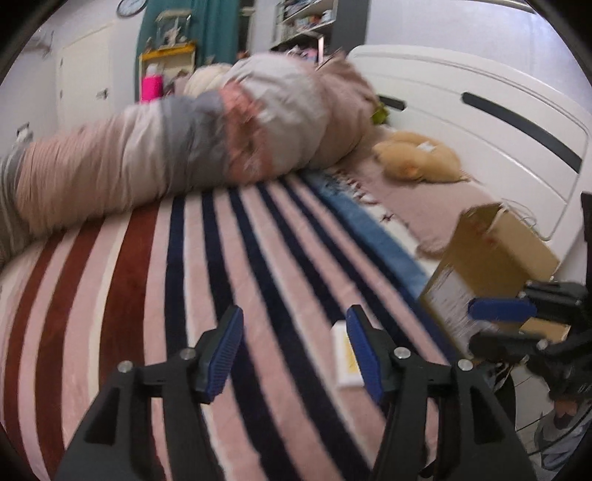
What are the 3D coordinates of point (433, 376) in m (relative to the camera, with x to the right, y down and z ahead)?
(0.051, 0.047, 0.063)

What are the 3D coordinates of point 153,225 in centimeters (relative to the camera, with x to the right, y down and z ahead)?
(-29.6, -5.1, 40.7)

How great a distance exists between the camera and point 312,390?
21.6 centimetres

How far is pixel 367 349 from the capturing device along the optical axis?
0.08m

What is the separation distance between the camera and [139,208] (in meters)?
0.45

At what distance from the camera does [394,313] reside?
305 mm

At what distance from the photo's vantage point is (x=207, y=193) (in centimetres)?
52.3

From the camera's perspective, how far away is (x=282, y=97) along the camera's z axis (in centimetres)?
43.0

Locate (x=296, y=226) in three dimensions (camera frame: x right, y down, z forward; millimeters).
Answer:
(3, -47, 448)

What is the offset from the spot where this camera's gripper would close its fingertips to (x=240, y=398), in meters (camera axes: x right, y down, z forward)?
(-0.058, 0.122, 0.069)

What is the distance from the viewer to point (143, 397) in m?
0.06

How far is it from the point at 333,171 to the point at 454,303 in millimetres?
554

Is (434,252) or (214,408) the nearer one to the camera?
(214,408)

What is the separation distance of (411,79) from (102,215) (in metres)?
1.26

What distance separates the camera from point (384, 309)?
0.31m

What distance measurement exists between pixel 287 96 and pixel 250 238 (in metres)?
0.33

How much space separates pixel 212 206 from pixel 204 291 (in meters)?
0.24

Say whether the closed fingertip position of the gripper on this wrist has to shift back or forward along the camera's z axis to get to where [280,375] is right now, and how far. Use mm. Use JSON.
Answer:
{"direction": "forward", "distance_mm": 97}

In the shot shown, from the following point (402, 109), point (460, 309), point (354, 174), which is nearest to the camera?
point (460, 309)

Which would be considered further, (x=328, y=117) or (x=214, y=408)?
(x=328, y=117)

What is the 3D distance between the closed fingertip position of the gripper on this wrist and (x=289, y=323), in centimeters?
16.3

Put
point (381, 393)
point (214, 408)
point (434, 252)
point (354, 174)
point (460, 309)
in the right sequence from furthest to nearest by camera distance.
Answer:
point (354, 174) → point (434, 252) → point (460, 309) → point (214, 408) → point (381, 393)

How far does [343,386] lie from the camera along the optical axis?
220mm

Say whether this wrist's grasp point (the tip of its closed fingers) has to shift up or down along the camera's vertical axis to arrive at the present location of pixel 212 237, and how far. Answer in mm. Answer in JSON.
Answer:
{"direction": "up", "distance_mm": 58}

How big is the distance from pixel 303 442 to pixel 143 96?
8.977ft

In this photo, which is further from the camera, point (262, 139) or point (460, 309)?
point (262, 139)

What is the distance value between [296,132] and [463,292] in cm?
47.0
